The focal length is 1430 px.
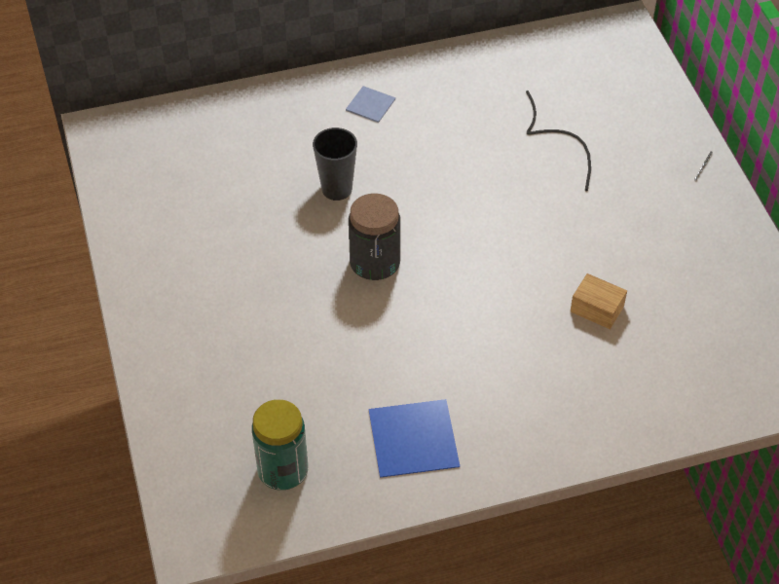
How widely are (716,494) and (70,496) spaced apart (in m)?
1.275

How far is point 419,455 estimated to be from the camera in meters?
1.921

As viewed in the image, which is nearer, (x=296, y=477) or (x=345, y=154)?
(x=296, y=477)

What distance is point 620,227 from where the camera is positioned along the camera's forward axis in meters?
2.170

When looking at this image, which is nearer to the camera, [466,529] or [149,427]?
[149,427]

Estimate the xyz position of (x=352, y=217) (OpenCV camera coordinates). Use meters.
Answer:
(-0.053, -0.105, 2.029)

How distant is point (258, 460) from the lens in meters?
1.853

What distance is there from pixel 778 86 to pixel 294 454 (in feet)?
3.033

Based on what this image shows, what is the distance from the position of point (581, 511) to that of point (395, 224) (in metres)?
1.049

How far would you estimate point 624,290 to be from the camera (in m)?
2.048

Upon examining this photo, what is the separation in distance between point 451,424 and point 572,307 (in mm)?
263

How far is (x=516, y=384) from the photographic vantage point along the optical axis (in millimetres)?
1994

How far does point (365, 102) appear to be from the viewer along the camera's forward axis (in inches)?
91.69

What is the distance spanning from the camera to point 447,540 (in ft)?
9.240

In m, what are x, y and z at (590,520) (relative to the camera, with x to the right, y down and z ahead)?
(0.399, 0.453, 2.844)

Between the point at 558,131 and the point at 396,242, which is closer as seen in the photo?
the point at 396,242

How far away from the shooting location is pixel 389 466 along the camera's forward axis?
1910mm

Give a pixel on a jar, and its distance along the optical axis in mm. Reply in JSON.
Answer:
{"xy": [374, 237], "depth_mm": 2027}
